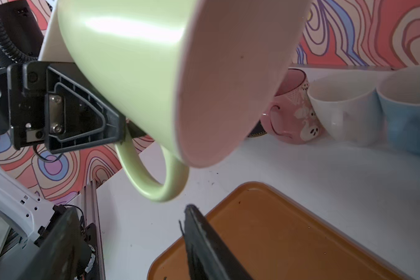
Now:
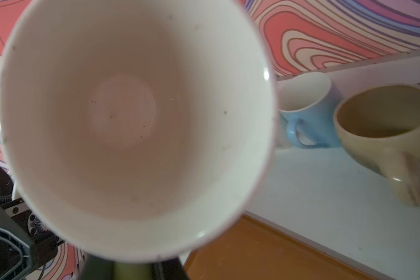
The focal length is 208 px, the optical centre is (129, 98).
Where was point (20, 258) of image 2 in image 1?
moved
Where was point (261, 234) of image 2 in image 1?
[298, 223]
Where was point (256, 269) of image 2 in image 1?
[284, 254]
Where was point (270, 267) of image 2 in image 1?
[303, 258]
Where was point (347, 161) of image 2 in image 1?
out of view
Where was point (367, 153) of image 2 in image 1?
out of view
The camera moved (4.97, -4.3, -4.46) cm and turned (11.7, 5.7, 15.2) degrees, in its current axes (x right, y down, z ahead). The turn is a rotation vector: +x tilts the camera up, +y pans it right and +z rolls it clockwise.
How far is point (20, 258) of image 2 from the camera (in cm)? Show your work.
In image 1: it moved, so can't triangulate
Estimated depth ≈ 18.4 cm
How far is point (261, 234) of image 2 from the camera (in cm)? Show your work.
In image 1: (298, 223)
Lens distortion: small, but non-square pixels can throw off triangulation
Estimated depth ≈ 34.7 cm
